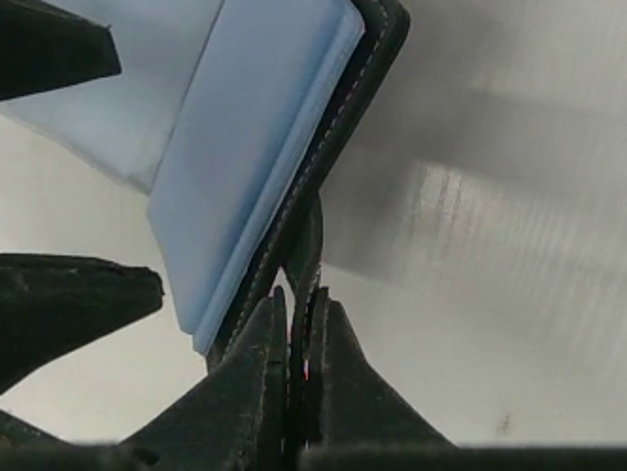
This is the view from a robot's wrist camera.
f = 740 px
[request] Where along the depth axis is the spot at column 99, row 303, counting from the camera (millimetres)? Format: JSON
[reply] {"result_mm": 147}
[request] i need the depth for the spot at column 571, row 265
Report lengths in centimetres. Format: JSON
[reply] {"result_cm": 19.2}
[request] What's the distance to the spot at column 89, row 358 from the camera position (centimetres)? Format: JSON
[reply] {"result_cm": 28.5}
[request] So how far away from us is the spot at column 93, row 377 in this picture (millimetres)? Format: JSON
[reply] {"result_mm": 288}
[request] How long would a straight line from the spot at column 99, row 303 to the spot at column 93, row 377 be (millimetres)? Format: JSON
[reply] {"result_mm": 152}
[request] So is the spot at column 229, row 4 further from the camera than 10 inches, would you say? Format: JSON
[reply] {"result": false}
